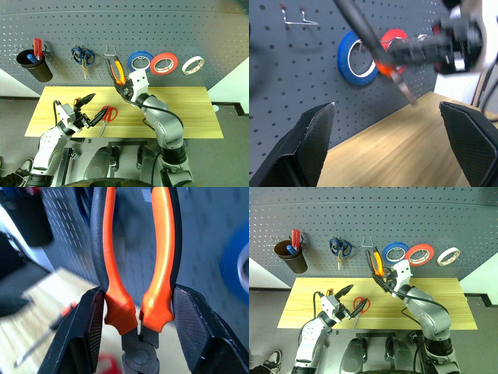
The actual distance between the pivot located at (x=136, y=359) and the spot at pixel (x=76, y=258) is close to forty-five centimetres.
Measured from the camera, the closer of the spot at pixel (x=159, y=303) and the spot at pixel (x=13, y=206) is the spot at pixel (x=159, y=303).
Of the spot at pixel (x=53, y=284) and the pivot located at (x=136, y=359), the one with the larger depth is the spot at pixel (x=53, y=284).
